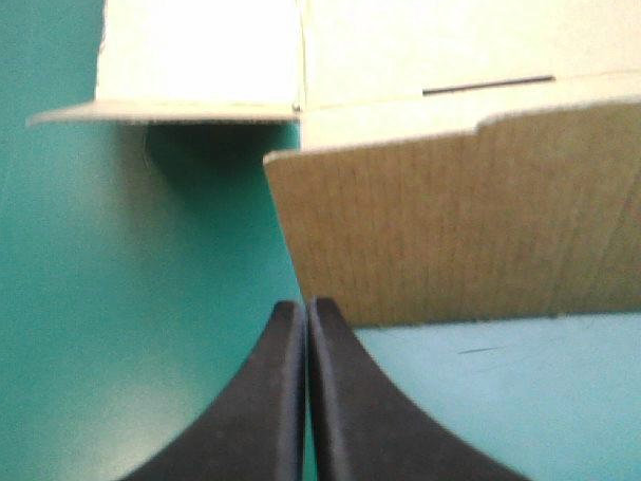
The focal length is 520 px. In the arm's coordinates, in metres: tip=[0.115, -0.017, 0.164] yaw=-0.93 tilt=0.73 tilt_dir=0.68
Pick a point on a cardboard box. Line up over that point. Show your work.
Cardboard box: at (462, 184)
Going straight down, the gripper lands at: (316, 368)
Offset right in the picture ≈ 0.049 m
Offset up in the picture ≈ 0.047 m
Picture right, in the arm's axes = (cos(yaw), sin(yaw)) = (cos(-0.93), sin(-0.93)) = (0.598, -0.802)
Picture up, in the arm's axes = (-sin(yaw), cos(yaw)) = (0.802, 0.598)
Move = offset right * picture right + offset up * picture up = 0.049 * (0.598, -0.802) + 0.047 * (0.802, 0.598) = (0.067, -0.011) m
New position = tip + move = (0.115, -0.017) + (0.067, -0.011) = (0.182, -0.028) m
Distance to move = sqrt(0.067^2 + (-0.011)^2) = 0.068 m
Lined up already (within 0.02 m)? 0.068 >= 0.02, so no
